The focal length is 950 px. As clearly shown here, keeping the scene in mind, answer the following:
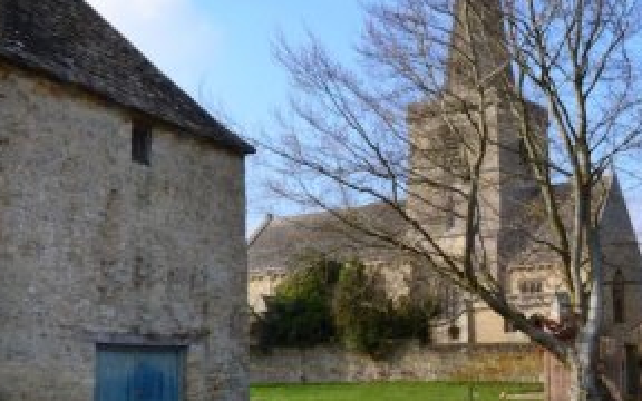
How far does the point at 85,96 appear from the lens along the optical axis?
16.0 metres

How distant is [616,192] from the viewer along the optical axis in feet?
158

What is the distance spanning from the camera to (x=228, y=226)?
18.9 metres

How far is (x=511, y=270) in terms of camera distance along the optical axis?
46349 millimetres

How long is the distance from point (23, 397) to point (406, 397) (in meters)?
16.0

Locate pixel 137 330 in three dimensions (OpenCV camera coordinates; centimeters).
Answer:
(-303, 221, 1642)

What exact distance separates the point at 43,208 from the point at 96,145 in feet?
5.26

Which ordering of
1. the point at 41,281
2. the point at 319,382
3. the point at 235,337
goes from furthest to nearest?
the point at 319,382
the point at 235,337
the point at 41,281

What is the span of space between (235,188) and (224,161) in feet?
1.92

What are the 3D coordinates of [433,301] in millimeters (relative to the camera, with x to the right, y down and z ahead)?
(4848, 4364, 40407)

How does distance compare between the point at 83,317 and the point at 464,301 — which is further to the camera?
the point at 464,301

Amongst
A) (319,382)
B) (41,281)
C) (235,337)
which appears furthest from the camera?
(319,382)

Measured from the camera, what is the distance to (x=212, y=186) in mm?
18681

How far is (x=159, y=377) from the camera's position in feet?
55.6

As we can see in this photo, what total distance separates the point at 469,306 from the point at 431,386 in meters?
6.51

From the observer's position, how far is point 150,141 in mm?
17382

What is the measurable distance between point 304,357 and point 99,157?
26490 millimetres

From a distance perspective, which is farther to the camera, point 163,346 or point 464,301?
point 464,301

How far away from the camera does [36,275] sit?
14714mm

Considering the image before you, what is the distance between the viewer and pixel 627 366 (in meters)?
21.3

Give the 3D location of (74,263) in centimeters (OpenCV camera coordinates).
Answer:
(-375, 101, 1537)

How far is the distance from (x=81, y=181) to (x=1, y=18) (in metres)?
2.67

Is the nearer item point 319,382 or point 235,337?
point 235,337
